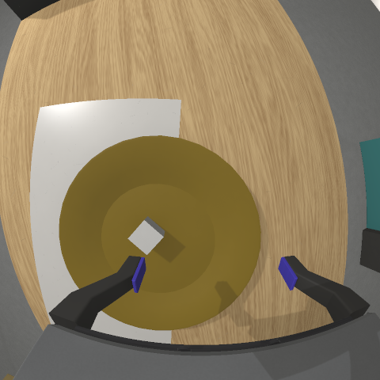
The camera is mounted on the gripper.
The camera depth at the plate at 188,217 is 21cm.
Comparing how far the spot at 269,102 and the block at 147,235 are from the camera, the farther is the spot at 269,102.
Compared with the spot at 301,145, the spot at 317,26 is farther from the lens by 72cm.
From the lens, the spot at 198,180 is about 21cm away.
The spot at 227,278 has a depth from the camera of 21cm.
The distance between the lens and the spot at 103,114 is 20cm.
Looking through the camera, the spot at 148,187 is about 21cm away.
